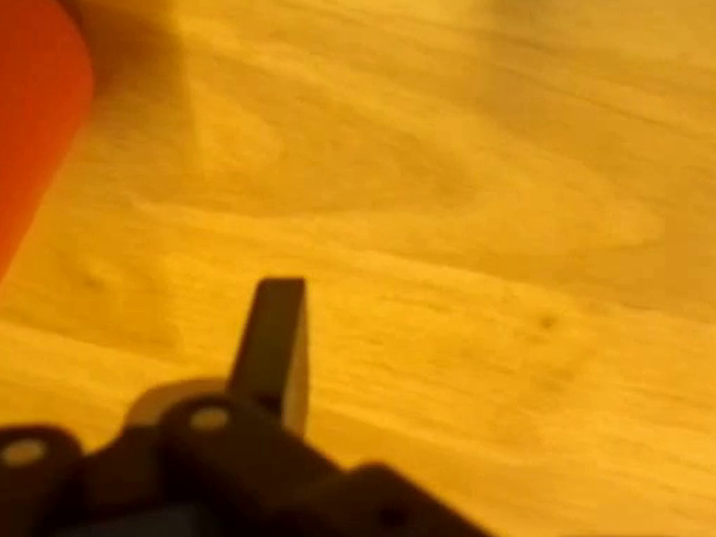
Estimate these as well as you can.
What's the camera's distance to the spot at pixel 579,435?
Maybe 12.5 inches.
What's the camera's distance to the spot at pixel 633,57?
Maybe 8.5 inches.
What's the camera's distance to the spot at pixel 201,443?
Maybe 4.4 inches.
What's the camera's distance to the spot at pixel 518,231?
Maybe 10.4 inches.
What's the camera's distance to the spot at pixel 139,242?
Maybe 12.2 inches.
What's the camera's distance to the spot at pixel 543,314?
Maybe 11.2 inches.
